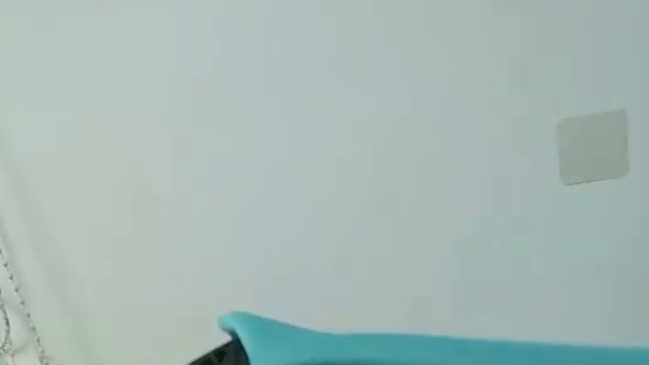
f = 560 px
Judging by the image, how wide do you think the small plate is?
approx. 62 mm

